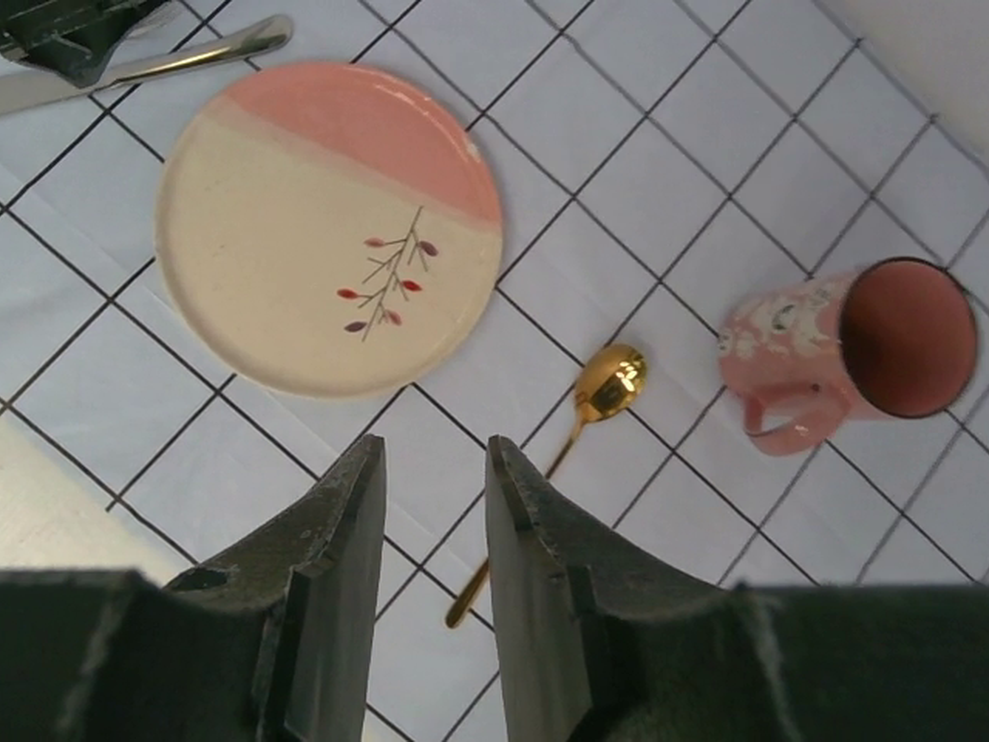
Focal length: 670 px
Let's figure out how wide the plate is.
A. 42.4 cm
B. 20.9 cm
B
